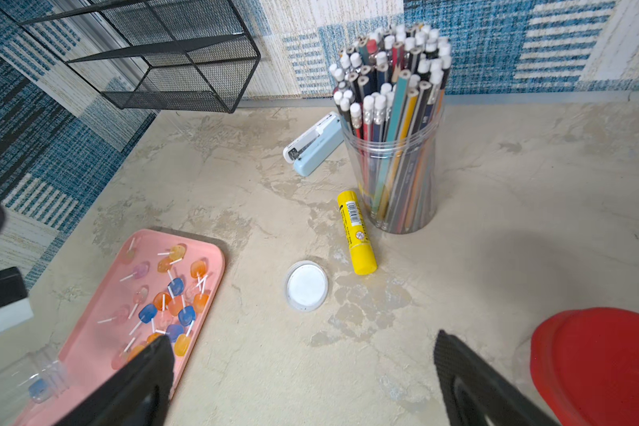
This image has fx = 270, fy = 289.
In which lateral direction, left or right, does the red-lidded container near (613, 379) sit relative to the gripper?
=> right
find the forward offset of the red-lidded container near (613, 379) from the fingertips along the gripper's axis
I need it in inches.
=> 1.0
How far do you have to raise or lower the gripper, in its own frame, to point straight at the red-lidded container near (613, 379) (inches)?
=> down: 2.1
